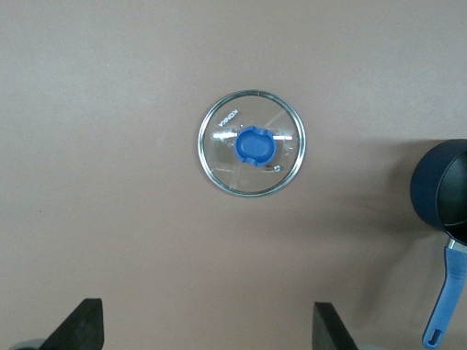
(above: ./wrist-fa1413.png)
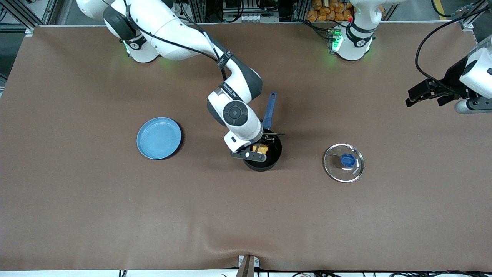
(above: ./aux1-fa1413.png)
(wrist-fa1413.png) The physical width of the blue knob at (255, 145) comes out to 61 mm.
